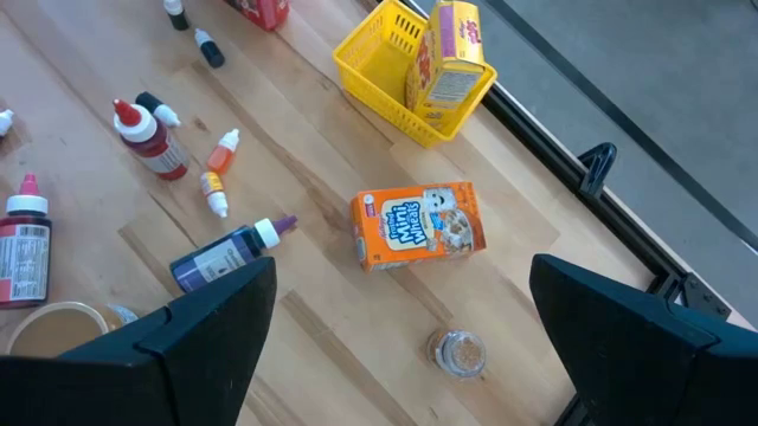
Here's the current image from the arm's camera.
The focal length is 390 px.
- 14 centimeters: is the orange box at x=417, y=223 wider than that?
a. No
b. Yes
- a. No
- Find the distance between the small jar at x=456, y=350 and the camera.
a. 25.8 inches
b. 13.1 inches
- b. 13.1 inches
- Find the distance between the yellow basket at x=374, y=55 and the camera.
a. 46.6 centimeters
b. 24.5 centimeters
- a. 46.6 centimeters
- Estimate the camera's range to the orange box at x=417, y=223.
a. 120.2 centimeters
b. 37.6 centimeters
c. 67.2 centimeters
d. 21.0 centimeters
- b. 37.6 centimeters
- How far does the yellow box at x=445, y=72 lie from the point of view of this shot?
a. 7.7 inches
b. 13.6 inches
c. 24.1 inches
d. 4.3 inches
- b. 13.6 inches
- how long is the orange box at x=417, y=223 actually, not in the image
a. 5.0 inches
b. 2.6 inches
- a. 5.0 inches
